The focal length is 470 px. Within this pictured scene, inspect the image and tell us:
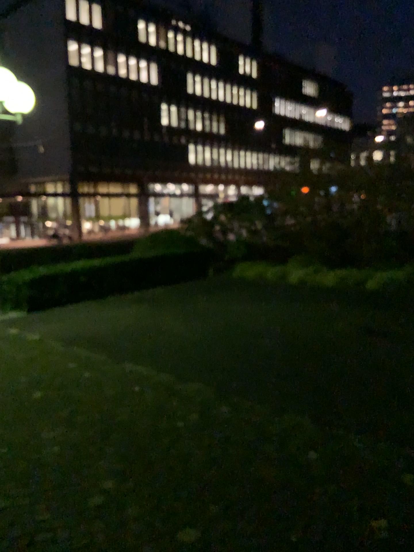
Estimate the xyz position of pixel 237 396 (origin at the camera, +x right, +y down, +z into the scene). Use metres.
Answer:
(0.26, 1.06, 3.93)

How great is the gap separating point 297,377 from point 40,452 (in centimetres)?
231

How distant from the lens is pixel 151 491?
2611mm

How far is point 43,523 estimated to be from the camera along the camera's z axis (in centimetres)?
238

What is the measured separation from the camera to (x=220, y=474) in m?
2.76

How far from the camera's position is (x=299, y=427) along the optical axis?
131 inches

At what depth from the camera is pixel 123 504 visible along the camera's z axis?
2510 millimetres

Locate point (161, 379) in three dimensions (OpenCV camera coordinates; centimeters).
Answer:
(-42, 103, 439)

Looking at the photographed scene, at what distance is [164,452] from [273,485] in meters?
0.76

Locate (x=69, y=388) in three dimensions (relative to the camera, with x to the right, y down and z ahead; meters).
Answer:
(-1.24, 1.07, 4.22)

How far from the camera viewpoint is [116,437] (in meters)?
3.26

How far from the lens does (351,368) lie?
450cm

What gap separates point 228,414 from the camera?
3584 millimetres

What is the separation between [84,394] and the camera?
13.3 ft
